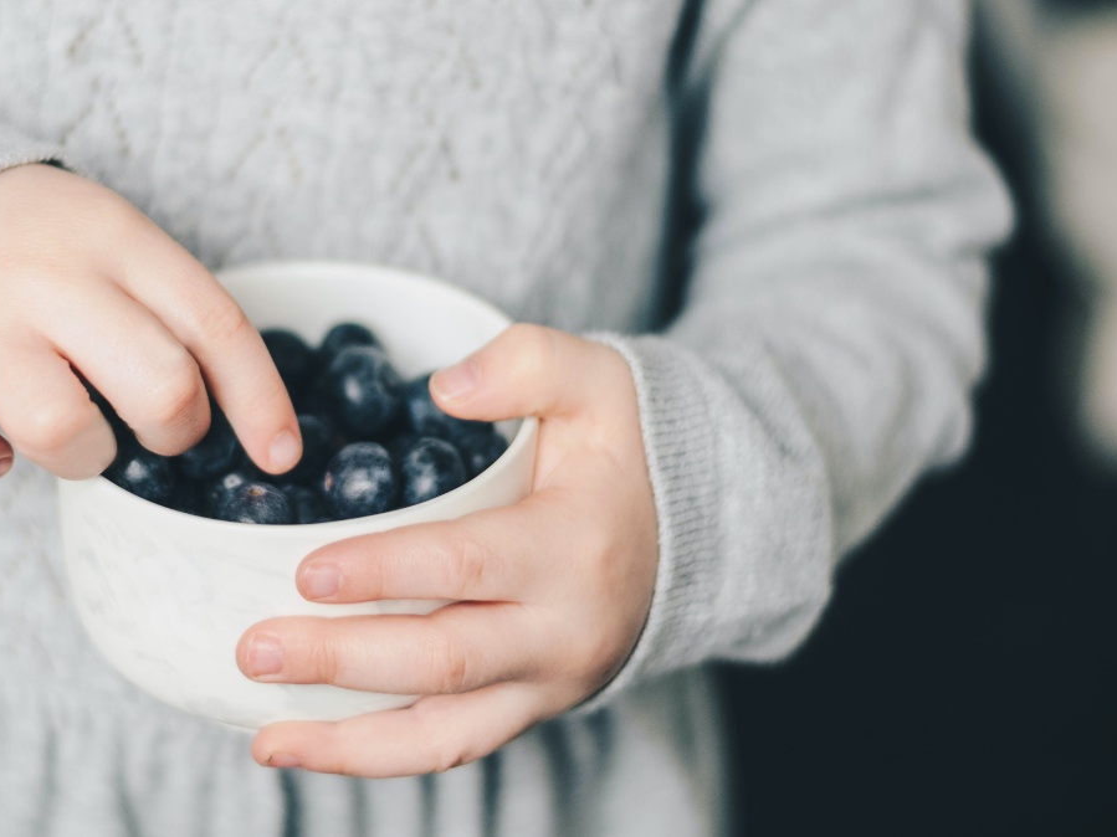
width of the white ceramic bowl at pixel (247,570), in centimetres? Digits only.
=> 9
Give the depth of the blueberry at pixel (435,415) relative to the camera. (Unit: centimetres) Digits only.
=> 29
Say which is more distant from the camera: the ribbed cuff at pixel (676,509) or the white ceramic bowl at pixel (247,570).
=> ribbed cuff
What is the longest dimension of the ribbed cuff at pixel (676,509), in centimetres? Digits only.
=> 7
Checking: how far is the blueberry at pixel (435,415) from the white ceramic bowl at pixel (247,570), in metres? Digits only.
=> 0.06
